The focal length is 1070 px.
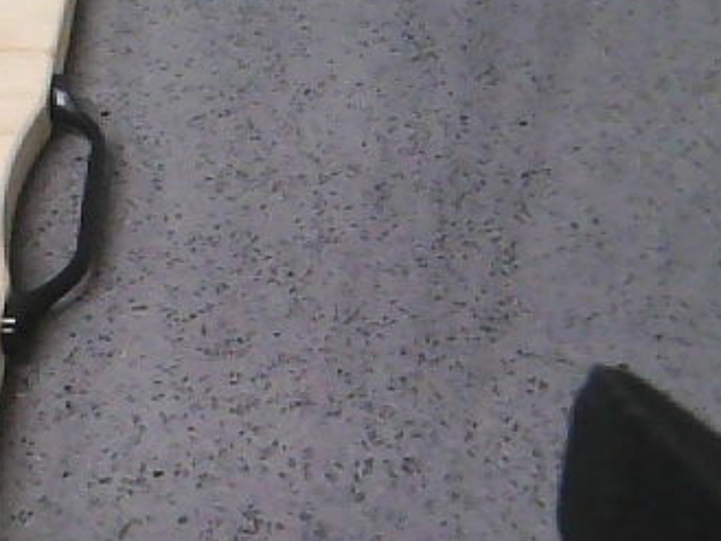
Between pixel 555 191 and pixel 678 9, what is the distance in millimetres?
121

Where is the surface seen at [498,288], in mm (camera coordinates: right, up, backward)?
(41, -5, -332)

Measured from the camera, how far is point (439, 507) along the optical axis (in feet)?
0.931

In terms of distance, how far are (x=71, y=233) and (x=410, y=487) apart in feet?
0.434

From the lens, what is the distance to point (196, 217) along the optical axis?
34.2cm

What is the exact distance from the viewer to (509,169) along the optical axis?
36.6 centimetres

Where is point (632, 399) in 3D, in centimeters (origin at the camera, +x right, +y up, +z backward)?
(2.6, -1.2, -11.1)

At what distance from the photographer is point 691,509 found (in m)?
0.098

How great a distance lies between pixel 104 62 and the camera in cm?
39.0

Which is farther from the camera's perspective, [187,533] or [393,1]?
[393,1]

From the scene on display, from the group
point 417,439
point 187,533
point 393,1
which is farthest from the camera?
point 393,1

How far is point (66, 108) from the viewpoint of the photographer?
1.166ft

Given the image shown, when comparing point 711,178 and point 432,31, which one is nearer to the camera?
point 711,178

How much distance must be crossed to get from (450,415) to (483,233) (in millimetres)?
69

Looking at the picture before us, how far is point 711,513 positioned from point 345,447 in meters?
0.202

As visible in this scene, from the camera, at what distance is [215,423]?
0.293 meters

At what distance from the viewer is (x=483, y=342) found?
31.8 cm

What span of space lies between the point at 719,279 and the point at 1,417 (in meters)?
0.215

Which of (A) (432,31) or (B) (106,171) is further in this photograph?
(A) (432,31)

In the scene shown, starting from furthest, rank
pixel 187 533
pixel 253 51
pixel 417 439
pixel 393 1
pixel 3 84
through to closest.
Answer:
pixel 393 1, pixel 253 51, pixel 3 84, pixel 417 439, pixel 187 533

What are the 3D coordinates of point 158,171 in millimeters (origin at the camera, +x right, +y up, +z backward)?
(-67, 33, -354)

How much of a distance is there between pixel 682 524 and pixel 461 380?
0.210m

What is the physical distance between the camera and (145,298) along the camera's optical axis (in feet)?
1.046
